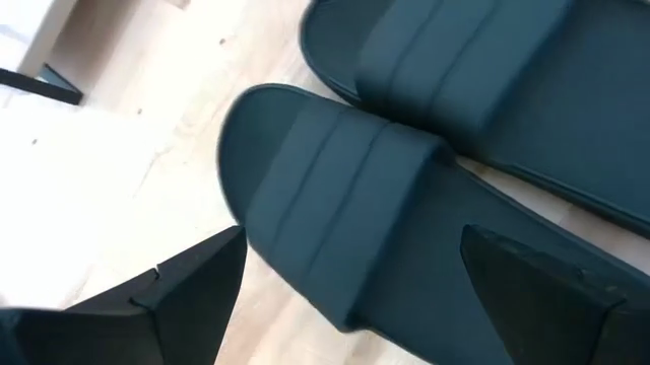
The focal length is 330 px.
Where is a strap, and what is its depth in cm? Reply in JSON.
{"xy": [330, 203], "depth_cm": 13.9}
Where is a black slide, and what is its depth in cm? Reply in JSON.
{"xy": [513, 75], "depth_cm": 11.7}
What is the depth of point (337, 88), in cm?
18.0
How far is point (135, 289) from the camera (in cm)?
6.4
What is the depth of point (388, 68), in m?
0.143
